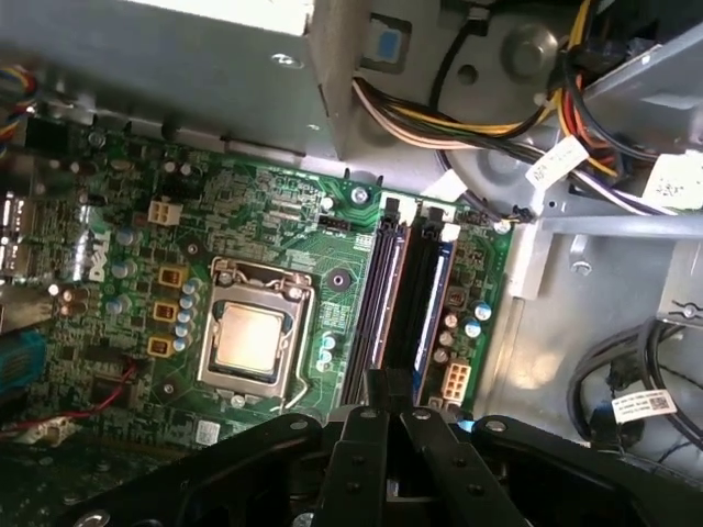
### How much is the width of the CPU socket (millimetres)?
Approx. 51 millimeters

